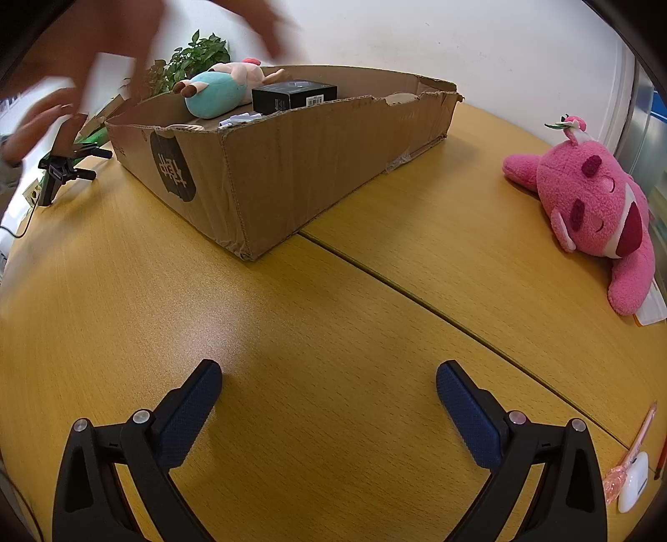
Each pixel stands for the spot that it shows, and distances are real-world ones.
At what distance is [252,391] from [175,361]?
36 millimetres

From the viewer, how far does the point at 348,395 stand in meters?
0.081

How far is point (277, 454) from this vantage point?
0.069m

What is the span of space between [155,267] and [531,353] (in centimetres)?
19.4

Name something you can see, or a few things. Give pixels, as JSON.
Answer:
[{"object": "white case", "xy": [633, 483]}, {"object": "stand", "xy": [62, 166]}, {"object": "potted plant", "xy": [192, 58]}, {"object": "pink plush bear", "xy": [591, 208]}, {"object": "black carton", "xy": [294, 96]}]

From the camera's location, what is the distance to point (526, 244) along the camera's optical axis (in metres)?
0.130

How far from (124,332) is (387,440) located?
0.405 feet

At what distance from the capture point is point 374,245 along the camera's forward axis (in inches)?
4.87

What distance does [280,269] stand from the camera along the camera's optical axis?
4.52 inches

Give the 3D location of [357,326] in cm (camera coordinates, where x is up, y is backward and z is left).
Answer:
(-1.5, -9.7, -1.0)

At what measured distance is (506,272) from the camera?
11.5 cm

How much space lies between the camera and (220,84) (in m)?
0.298

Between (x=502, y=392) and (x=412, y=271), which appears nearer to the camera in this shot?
(x=502, y=392)

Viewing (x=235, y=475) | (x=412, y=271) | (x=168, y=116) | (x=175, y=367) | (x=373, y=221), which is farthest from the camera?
(x=168, y=116)

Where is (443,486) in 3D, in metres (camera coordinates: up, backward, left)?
(-0.067, -0.060, -0.038)

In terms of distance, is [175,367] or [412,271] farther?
[412,271]

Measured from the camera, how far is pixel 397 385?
0.083m

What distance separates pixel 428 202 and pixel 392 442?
0.137 metres
